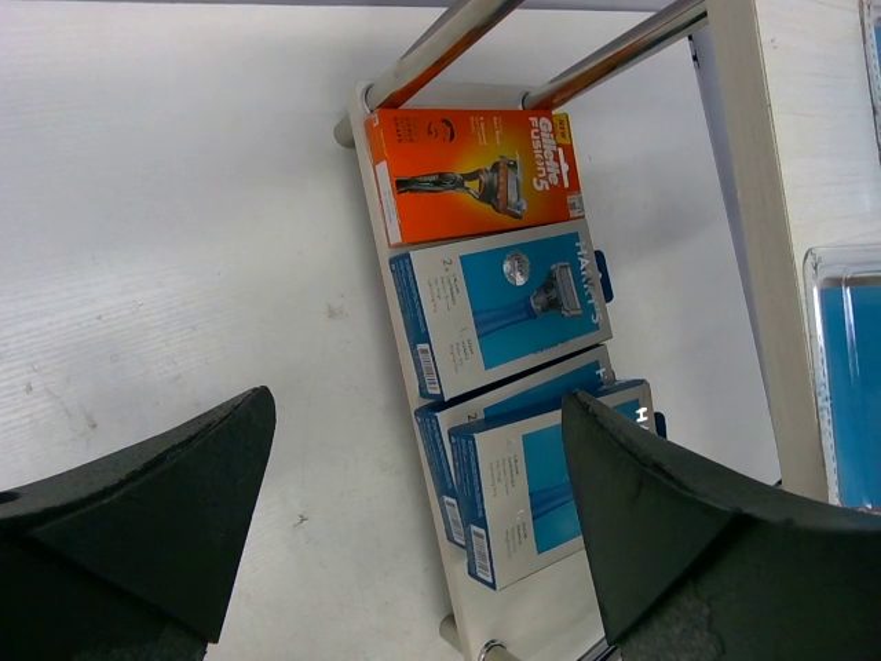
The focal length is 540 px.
Would the horizontal pixel coordinate of the centre be smaller than that of the blue box at <585, 371>? Yes
Which way should the camera pan to bring the blue box at <585, 371> to the centre of the view, left or right? Right
